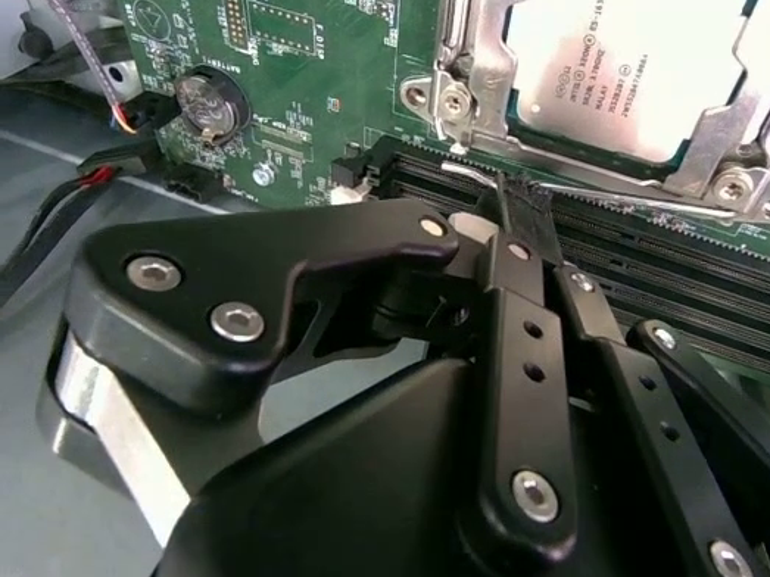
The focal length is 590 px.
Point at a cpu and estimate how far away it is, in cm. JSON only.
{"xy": [632, 41], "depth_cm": 11.9}
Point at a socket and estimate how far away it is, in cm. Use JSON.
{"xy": [589, 147], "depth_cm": 14.4}
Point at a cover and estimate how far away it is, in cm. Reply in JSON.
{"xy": [492, 27], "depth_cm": 12.8}
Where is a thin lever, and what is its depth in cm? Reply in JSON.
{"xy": [648, 196], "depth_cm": 14.9}
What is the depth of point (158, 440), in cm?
6.5
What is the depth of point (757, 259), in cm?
15.2
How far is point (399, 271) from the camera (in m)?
0.108
